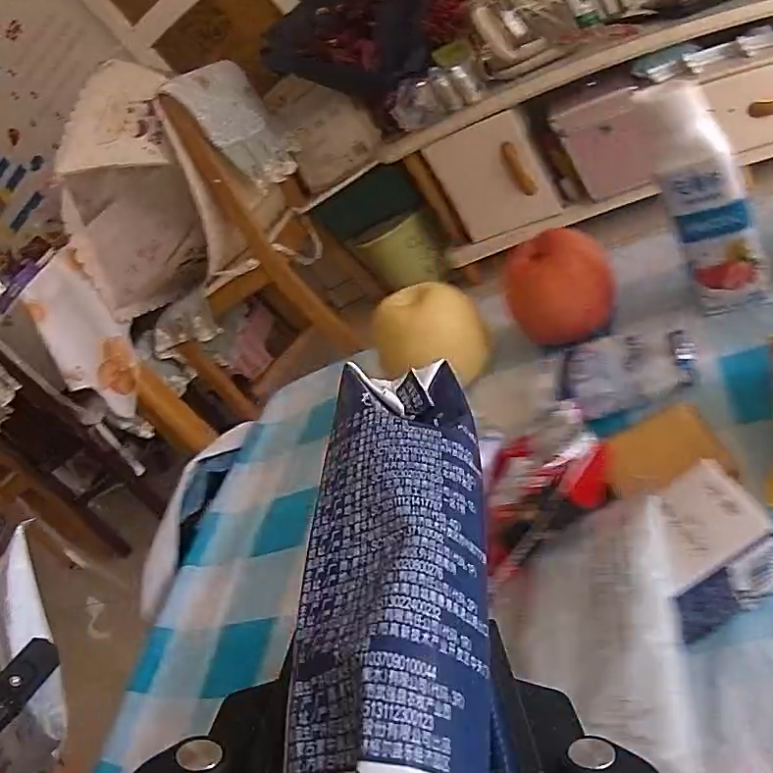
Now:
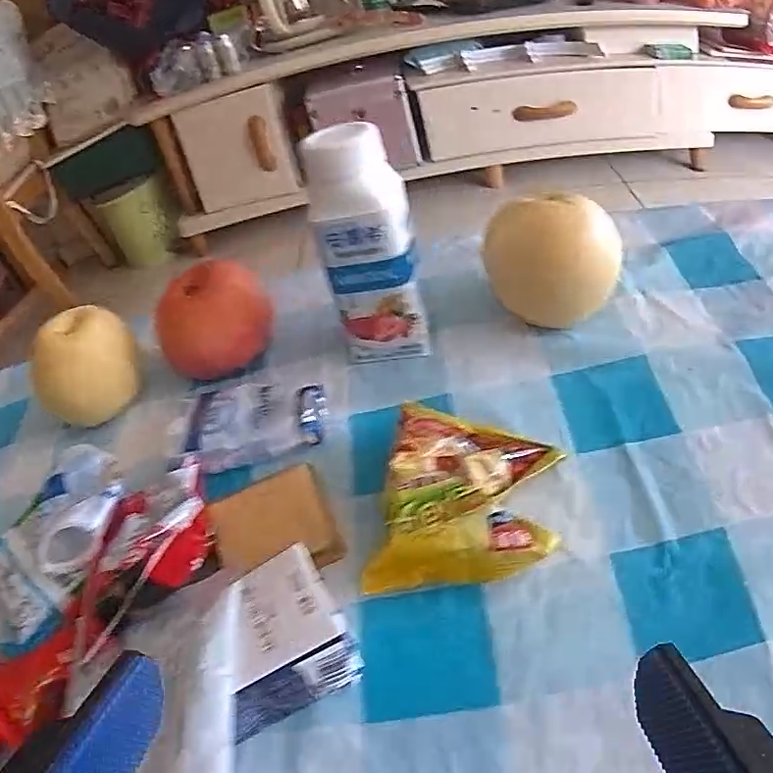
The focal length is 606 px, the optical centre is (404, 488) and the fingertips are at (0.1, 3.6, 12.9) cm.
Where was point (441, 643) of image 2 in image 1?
out of view
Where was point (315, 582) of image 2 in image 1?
[734, 487]
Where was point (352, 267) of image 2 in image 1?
[698, 214]
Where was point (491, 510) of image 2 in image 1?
out of view
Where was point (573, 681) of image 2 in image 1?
out of view
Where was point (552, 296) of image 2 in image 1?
out of view
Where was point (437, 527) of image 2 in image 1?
out of view
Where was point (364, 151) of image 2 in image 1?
[693, 100]
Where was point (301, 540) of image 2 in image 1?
[706, 457]
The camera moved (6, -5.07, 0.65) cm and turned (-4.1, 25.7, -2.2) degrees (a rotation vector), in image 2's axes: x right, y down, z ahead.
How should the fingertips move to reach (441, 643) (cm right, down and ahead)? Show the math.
Same point in image 1: out of view, so can't triangulate
Estimated depth: about 24.4 cm
Right of the camera: about 1.5 cm
Down from the camera: about 6.4 cm
Offset = (right, down, depth) - fingertips = (1.5, 6.4, 24.4) - (0.1, 3.6, 12.9) = (1.4, 2.8, 11.5) cm
Would the fingertips close on that exact spot? no
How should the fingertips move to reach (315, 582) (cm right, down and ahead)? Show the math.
Same point in image 1: (734, 487)
Lens distortion: large, but it mostly cancels out here
Without the rotation = (734, 487) rotated by (4.1, -25.7, 2.2) degrees = (435, 452)
Disparity in y = 452 - 582 = -130 px
Pixels from centre = 452 - 488 = -36 px
Depth = (focal length * move down - pixels from centre * move ahead) / disparity = (606 * (-5.07) - (-36) * 0.65) / (-130) = (-3072.42 - (-23.4)) / (-130) = -3049.02 / (-130) = 23.5 cm
Right of the camera = (x - centre x) * depth / focal length = (315 - 404) * 23.5 / 606 = -3.5 cm
Down from the camera = (y - centre y) * depth / focal length = (582 - 488) * 23.5 / 606 = 3.6 cm
Offset = (right, down, depth) - fingertips = (-3.5, 3.6, 23.5) - (0.1, 3.6, 12.9) = (-3.6, 0.0, 10.6) cm
Would the fingertips close on that exact spot? no
